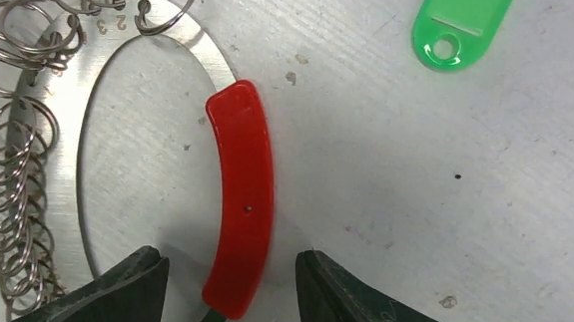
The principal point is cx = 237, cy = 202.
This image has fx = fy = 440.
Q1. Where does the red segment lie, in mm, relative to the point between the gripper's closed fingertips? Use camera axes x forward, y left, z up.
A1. (-12, -2, 49)

